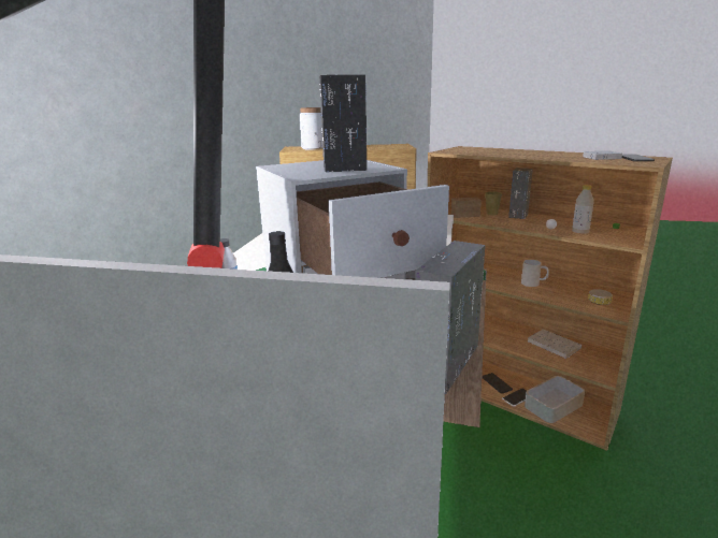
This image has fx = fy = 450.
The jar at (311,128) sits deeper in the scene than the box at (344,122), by 0.56 m.
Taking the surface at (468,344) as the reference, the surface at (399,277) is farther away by 0.17 m.
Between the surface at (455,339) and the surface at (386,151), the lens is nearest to the surface at (455,339).
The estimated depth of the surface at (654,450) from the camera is 1.83 m.
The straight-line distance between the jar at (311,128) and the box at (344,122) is 0.60 m.
